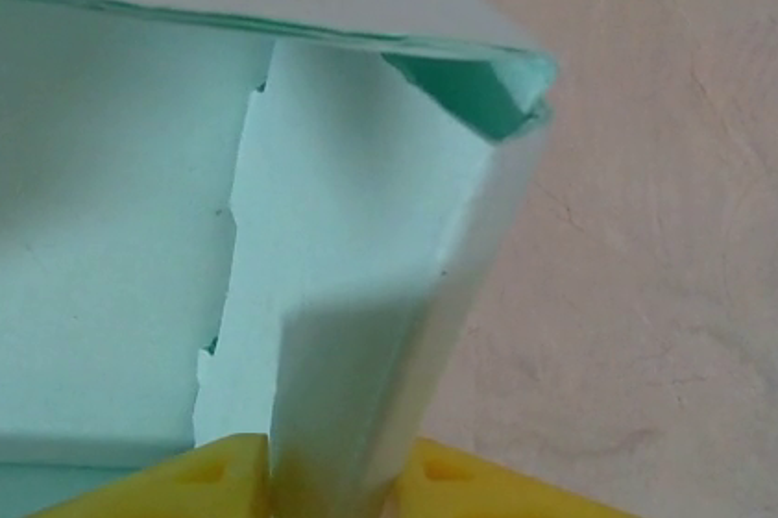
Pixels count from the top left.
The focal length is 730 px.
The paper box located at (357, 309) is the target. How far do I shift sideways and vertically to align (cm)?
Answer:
Move 0.4 cm to the right and 2.2 cm up to align with the paper box located at (357, 309).
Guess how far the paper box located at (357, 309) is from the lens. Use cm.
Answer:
Close to 8.7 cm.
